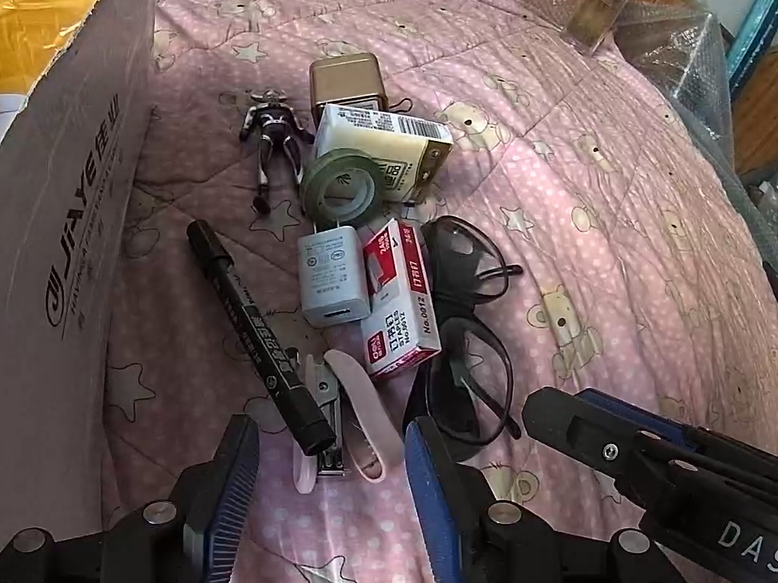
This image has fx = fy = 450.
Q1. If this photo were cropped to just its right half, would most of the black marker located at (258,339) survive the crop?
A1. no

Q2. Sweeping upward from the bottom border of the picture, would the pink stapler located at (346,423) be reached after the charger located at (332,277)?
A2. no

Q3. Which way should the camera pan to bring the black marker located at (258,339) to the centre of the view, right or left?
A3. left

